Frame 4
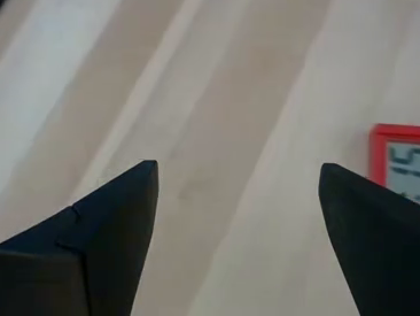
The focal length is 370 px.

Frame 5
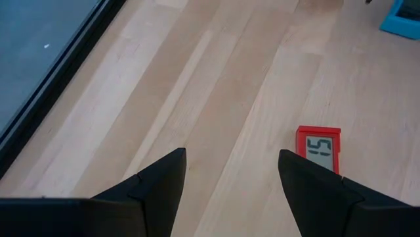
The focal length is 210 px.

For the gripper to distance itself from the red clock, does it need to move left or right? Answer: left
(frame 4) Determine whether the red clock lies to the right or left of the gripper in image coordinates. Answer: right
